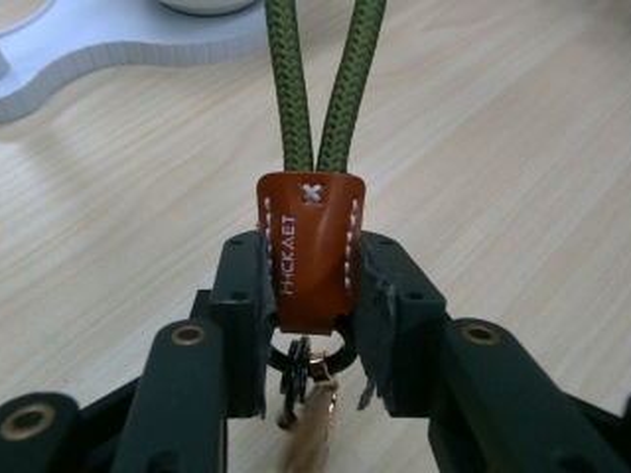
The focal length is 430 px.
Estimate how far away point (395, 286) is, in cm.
7.9
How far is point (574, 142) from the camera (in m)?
0.24
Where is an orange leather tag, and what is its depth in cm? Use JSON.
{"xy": [310, 202], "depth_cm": 9.6}
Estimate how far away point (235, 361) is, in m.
0.08
